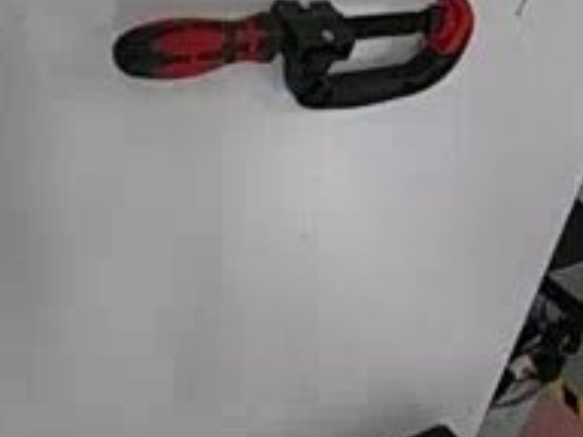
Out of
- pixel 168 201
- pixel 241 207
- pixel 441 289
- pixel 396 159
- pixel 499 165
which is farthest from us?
pixel 441 289

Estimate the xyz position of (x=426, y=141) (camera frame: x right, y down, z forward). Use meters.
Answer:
(0.088, -0.051, 0.444)

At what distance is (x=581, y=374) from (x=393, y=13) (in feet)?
8.785

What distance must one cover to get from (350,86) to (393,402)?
355mm

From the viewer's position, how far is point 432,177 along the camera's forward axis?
0.466m

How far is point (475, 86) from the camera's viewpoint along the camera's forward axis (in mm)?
439

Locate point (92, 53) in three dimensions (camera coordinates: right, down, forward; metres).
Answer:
(-0.089, -0.074, 0.289)

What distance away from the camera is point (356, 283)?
0.487m

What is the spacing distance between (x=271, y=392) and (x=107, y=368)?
152 millimetres

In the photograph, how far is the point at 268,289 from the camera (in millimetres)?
439

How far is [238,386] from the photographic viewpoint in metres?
0.480

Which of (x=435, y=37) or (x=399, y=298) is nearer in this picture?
(x=435, y=37)

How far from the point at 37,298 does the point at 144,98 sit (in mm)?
124

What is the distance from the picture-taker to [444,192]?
485 mm

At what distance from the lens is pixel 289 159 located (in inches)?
15.26

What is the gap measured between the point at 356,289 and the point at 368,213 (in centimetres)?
6.8

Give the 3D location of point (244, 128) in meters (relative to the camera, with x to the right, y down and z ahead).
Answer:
(-0.026, -0.049, 0.358)

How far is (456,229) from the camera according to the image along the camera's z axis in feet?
1.699

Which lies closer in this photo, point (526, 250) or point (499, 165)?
point (499, 165)

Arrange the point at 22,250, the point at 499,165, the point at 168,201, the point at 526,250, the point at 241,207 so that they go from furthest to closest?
1. the point at 526,250
2. the point at 499,165
3. the point at 241,207
4. the point at 168,201
5. the point at 22,250

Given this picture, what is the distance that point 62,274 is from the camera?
344 mm

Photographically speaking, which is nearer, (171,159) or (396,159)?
(171,159)

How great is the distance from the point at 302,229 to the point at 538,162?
0.216 metres
